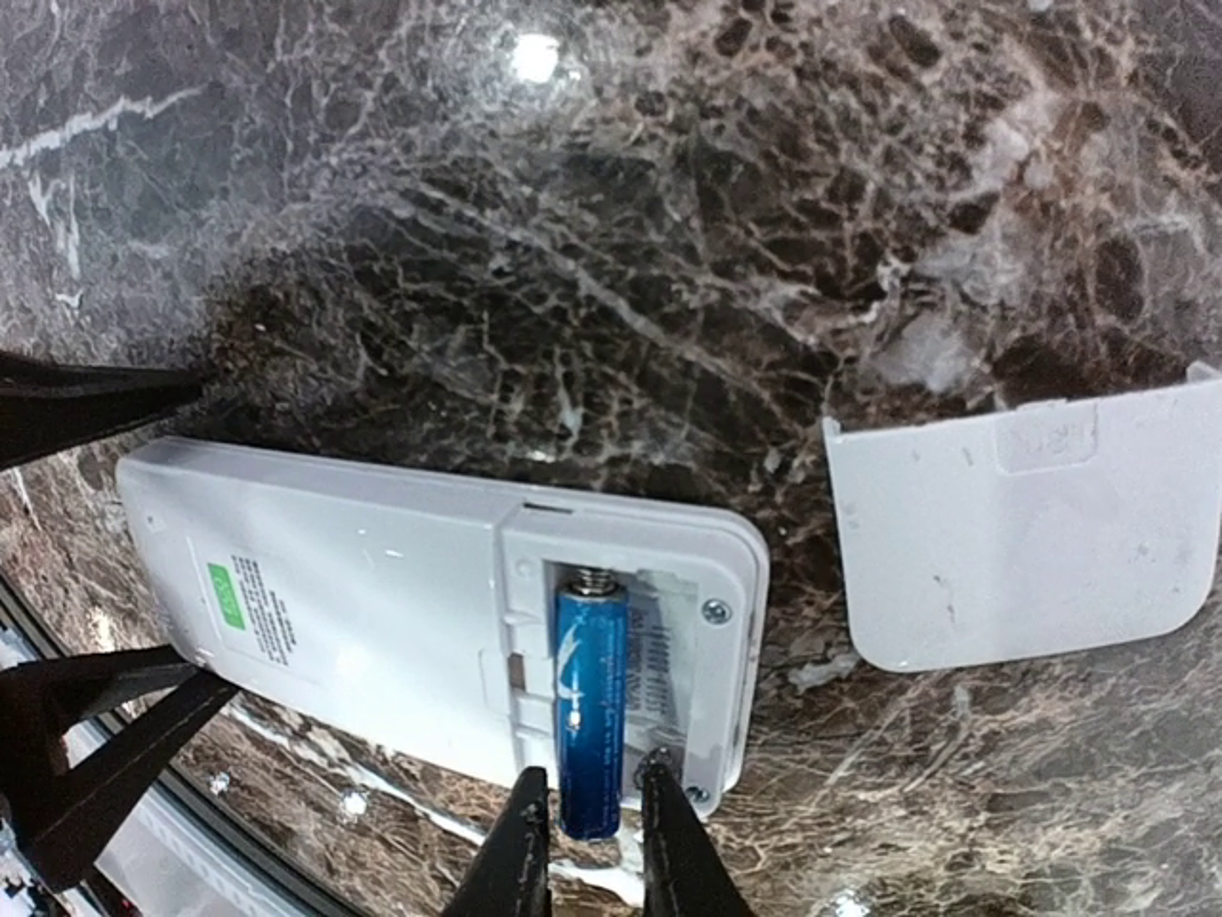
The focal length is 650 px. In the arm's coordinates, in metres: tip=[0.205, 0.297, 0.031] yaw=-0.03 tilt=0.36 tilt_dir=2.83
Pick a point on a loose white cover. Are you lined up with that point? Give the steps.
Loose white cover: at (1032, 526)
Spot straight below the gripper: (633, 713)
Gap right in the picture ≈ 0.054 m
Gap up in the picture ≈ 0.050 m
Picture right, in the arm's axes = (cos(yaw), sin(yaw)) = (cos(-0.03), sin(-0.03)) = (1.000, -0.030)
Picture up, in the arm's axes = (-sin(yaw), cos(yaw)) = (0.030, 1.000)
Move = gap right · picture right + gap up · picture up = 0.054 · (1.000, -0.030) + 0.050 · (0.030, 1.000) = (0.056, 0.048) m
New position = tip + move = (0.205, 0.297) + (0.056, 0.048) = (0.261, 0.345) m
Length of the move = √(0.056² + 0.048²) = 0.074 m
Lined up (within 0.02 m)? 0.074 ≥ 0.02, so no
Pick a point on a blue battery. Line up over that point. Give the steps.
Blue battery: at (589, 698)
Spot straight below the gripper: (633, 713)
Gap right in the picture ≈ -0.002 m
Gap up in the picture ≈ 0.019 m
Picture right, in the arm's axes = (cos(yaw), sin(yaw)) = (cos(-0.03), sin(-0.03)) = (1.000, -0.030)
Picture up, in the arm's axes = (-sin(yaw), cos(yaw)) = (0.030, 1.000)
Move = gap right · picture right + gap up · picture up = -0.002 · (1.000, -0.030) + 0.019 · (0.030, 1.000) = (-0.001, 0.019) m
New position = tip + move = (0.205, 0.297) + (-0.001, 0.019) = (0.204, 0.316) m
Length of the move = √((-0.001)² + 0.019²) = 0.019 m
Already lined up (within 0.02 m)? 0.019 < 0.02, so yes
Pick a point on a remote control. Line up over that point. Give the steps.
Remote control: at (363, 593)
Spot straight below the gripper: (633, 713)
Gap right in the picture ≈ -0.041 m
Gap up in the picture ≈ 0.027 m
Picture right, in the arm's axes = (cos(yaw), sin(yaw)) = (cos(-0.03), sin(-0.03)) = (1.000, -0.030)
Picture up, in the arm's axes = (-sin(yaw), cos(yaw)) = (0.030, 1.000)
Move = gap right · picture right + gap up · picture up = -0.041 · (1.000, -0.030) + 0.027 · (0.030, 1.000) = (-0.040, 0.028) m
New position = tip + move = (0.205, 0.297) + (-0.040, 0.028) = (0.165, 0.325) m
Length of the move = √((-0.040)² + 0.028²) = 0.049 m
Already lined up (within 0.02 m)? 0.049 ≥ 0.02, so no
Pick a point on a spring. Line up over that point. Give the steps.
Spring: at (594, 577)
Spot straight below the gripper: (633, 713)
Gap right in the picture ≈ -0.002 m
Gap up in the picture ≈ 0.035 m
Picture right, in the arm's axes = (cos(yaw), sin(yaw)) = (cos(-0.03), sin(-0.03)) = (1.000, -0.030)
Picture up, in the arm's axes = (-sin(yaw), cos(yaw)) = (0.030, 1.000)
Move = gap right · picture right + gap up · picture up = -0.002 · (1.000, -0.030) + 0.035 · (0.030, 1.000) = (-0.001, 0.035) m
New position = tip + move = (0.205, 0.297) + (-0.001, 0.035) = (0.204, 0.332) m
Length of the move = √((-0.001)² + 0.035²) = 0.035 m
Already lined up (within 0.02 m)? 0.035 ≥ 0.02, so no
